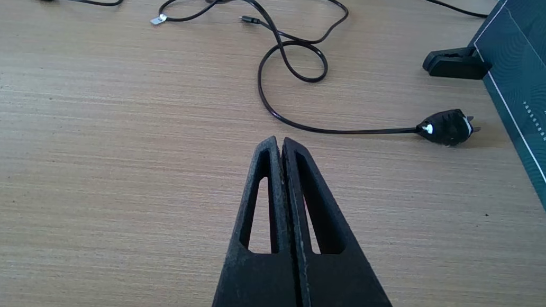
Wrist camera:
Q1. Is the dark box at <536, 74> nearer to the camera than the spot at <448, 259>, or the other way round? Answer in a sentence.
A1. For the spot at <448, 259> versus the dark box at <536, 74>, closer to the camera is the spot at <448, 259>.

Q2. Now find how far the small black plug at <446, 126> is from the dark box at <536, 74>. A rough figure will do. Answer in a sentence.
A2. A straight line from the dark box at <536, 74> to the small black plug at <446, 126> would be 3 in long.

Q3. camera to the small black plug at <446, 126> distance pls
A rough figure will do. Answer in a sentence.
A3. In camera coordinates, the small black plug at <446, 126> has a depth of 12 in.

